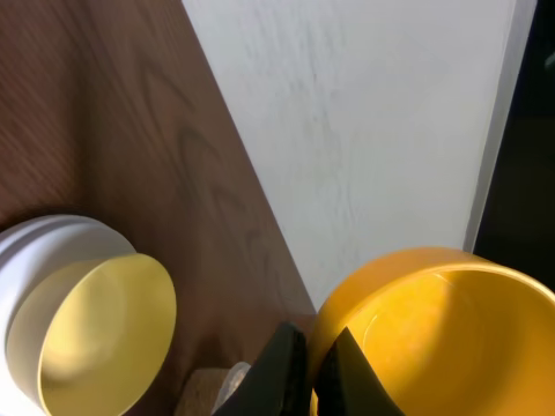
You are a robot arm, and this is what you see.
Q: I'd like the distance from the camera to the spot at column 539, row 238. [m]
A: About 0.821 m.
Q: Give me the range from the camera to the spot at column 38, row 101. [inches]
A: About 11.7 in.
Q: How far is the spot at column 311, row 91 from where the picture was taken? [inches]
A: About 19.0 in.
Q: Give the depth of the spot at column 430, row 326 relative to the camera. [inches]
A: About 4.9 in.
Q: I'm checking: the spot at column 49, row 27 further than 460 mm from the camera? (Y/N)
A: N.
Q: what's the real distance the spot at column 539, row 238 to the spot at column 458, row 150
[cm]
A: About 51.4 cm.
